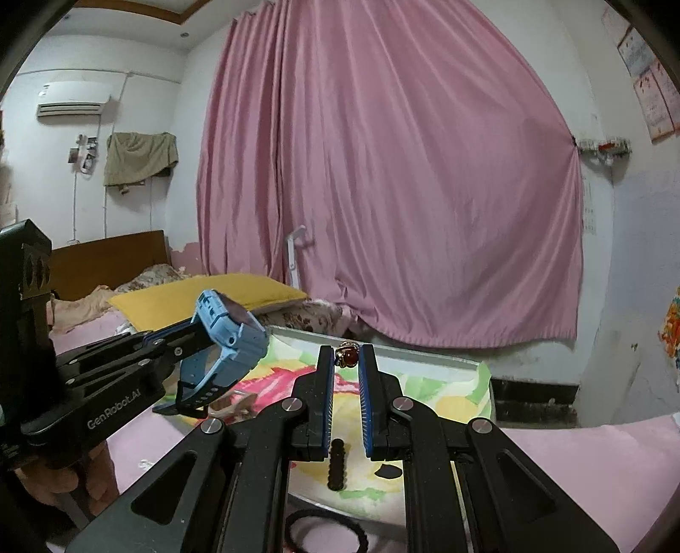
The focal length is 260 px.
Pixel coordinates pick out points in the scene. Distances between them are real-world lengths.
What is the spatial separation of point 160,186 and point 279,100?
1.667 m

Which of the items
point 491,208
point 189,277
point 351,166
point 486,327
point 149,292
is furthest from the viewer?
point 189,277

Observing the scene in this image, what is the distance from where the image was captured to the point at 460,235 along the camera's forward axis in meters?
1.073

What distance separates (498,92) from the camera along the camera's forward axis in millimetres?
792

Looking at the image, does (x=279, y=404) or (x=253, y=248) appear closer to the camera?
(x=279, y=404)

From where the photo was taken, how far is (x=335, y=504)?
0.148 meters

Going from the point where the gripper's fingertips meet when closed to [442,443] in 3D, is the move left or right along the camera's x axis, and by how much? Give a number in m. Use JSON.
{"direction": "right", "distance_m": 0.026}

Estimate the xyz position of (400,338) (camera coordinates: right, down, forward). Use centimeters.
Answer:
(30.0, 26.2, 129.7)

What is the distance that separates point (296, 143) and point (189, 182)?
3.966ft

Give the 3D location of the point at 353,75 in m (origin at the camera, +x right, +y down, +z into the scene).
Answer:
(0.063, -1.147, 1.079)

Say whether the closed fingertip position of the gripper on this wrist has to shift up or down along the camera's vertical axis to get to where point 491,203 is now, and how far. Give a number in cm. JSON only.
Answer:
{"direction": "up", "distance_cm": 40.4}

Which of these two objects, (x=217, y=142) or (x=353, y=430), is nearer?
(x=353, y=430)

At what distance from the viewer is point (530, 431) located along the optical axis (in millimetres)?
198

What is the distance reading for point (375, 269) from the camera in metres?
1.332

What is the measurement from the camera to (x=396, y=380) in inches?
3.67

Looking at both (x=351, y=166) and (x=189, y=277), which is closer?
(x=351, y=166)

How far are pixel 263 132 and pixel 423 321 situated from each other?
56.47 inches

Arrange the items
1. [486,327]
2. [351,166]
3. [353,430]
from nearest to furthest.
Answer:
[353,430] → [486,327] → [351,166]

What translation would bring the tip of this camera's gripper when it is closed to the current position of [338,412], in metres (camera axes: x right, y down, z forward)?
(-0.006, 0.103, 0.138)

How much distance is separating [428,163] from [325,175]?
21.62 inches

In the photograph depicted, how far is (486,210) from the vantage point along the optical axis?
989mm

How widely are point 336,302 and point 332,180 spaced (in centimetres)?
65.0

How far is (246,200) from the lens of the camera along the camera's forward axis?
155.9 centimetres

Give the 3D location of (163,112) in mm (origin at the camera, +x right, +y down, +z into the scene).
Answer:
(-1855, -1817, 1771)

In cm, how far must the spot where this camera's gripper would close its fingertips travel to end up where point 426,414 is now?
6.3

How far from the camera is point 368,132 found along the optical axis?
1139 millimetres

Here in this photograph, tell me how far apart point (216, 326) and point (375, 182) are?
4.018 ft
